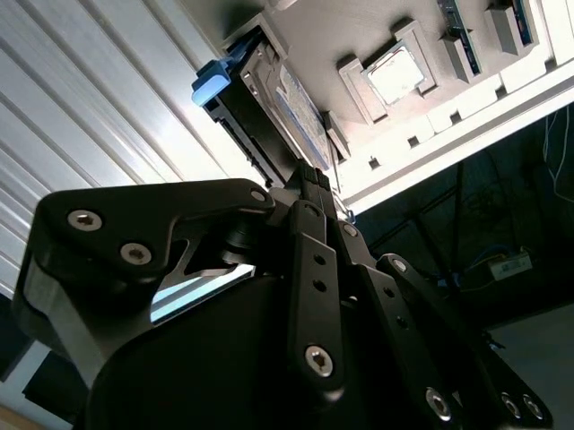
> Is the spot at pixel <19, 109> more distant from the camera than 64 cm?
No.
> Which is nearer to the camera, would you say: the spot at pixel <473, 43> or the spot at pixel <537, 139>?
the spot at pixel <473, 43>
> For this image, is the spot at pixel <536, 146> less than 180 cm away from the camera?
Yes.
